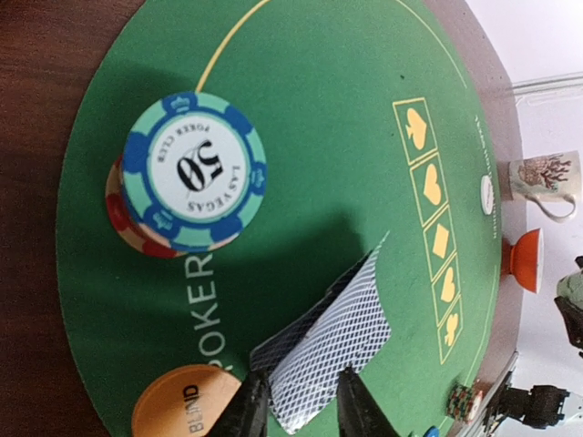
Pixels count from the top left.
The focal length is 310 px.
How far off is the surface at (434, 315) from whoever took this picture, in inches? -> ~8.7 in
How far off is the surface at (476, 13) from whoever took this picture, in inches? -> ~16.6 in
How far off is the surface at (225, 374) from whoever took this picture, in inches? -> ~4.0 in
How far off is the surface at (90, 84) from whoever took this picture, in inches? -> ~2.9 in
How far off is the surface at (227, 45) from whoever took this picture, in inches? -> ~4.1 in
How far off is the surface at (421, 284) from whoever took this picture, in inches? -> ~8.1 in
